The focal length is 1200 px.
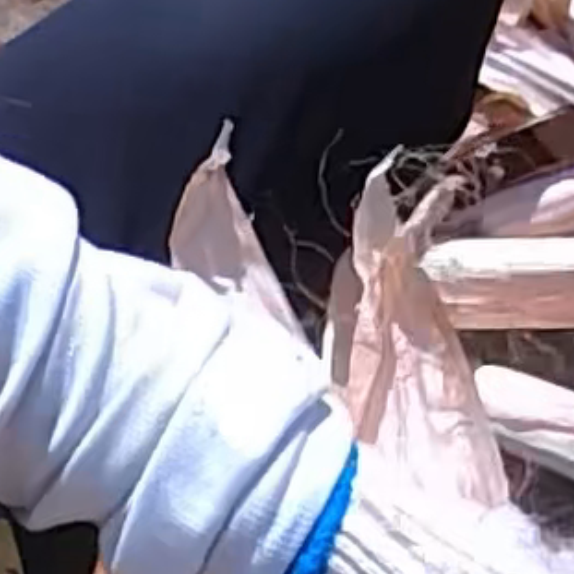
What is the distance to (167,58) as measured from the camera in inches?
17.44

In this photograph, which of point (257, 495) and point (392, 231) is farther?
point (392, 231)

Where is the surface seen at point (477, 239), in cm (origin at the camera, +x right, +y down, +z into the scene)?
(13.7, -3.5, 86.3)

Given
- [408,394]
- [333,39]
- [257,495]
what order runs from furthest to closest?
[333,39], [408,394], [257,495]

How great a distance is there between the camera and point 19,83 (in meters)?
0.444

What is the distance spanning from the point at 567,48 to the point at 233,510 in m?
0.637

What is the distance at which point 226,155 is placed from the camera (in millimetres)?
414

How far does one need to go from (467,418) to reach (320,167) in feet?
0.335

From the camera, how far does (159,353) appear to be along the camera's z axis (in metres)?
0.316

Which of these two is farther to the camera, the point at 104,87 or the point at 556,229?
the point at 556,229

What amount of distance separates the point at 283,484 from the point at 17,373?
7.4 cm

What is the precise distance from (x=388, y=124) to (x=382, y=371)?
0.098m

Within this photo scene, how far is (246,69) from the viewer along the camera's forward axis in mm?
437

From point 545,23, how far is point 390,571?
0.674 metres

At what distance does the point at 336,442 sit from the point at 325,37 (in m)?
0.183

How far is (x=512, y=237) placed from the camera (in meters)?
0.861

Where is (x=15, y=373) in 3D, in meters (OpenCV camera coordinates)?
(-0.070, 0.022, 0.307)

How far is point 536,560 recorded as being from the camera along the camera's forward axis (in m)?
0.326

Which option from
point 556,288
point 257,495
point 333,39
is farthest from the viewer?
point 556,288

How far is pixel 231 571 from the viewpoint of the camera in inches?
12.19

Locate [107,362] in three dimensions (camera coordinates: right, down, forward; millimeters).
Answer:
(-47, 20, 312)

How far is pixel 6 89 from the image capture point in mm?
443

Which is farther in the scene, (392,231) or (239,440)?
(392,231)
